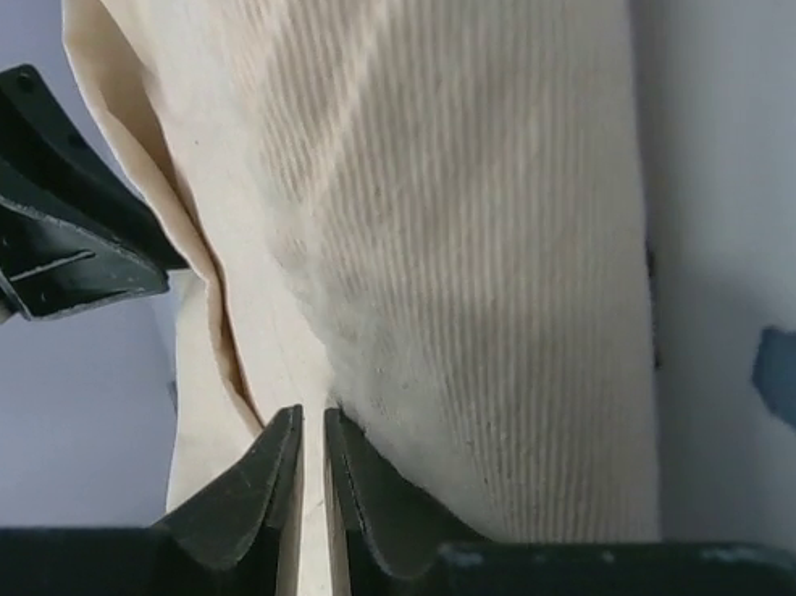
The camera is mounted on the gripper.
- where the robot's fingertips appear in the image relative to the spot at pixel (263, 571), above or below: above
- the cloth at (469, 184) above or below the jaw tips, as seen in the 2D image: above
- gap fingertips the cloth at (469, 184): 7.5 cm
